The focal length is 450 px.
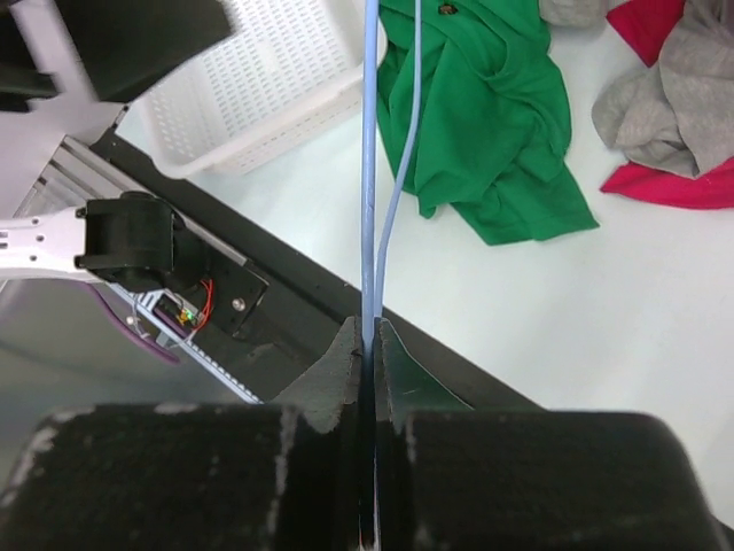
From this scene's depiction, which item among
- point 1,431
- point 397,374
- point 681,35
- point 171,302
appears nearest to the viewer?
point 397,374

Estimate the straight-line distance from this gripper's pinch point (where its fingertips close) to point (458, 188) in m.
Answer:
0.295

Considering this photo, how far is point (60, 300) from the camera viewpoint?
0.598 m

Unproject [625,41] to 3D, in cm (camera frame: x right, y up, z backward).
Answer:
(25.9, 24.2, -45.3)

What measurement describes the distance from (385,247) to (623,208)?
233 millimetres

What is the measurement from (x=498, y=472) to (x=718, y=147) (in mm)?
462

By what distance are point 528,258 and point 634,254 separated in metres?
0.096

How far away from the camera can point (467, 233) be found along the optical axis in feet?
1.523

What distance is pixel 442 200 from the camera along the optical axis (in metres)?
0.428

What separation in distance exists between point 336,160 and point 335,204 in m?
0.055

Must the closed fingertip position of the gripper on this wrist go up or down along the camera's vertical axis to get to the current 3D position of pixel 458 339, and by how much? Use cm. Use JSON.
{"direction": "down", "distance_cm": 4.4}

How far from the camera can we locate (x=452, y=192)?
419 mm

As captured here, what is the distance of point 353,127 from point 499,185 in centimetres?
19.2

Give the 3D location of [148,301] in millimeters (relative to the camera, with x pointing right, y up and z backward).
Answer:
(-278, -28, -555)

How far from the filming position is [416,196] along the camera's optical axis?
0.444 metres

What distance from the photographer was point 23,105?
18.8 centimetres

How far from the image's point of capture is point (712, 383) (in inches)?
15.04

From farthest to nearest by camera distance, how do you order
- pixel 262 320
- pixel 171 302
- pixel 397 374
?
pixel 171 302, pixel 262 320, pixel 397 374

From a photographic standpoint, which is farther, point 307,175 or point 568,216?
point 307,175

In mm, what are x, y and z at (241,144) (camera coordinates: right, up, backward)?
(-127, 131, -435)

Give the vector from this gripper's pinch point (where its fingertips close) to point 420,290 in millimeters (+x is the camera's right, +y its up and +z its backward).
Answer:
(51, 4, -318)

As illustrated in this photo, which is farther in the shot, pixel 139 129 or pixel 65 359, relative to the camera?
pixel 139 129

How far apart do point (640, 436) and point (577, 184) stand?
0.458 metres

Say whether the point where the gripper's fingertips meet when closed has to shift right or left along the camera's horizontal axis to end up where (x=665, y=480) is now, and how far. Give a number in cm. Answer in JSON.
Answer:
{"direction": "right", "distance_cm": 2.2}

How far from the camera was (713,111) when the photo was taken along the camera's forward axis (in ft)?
1.218

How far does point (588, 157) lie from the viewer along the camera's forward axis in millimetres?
443

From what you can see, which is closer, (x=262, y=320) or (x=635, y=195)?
(x=635, y=195)
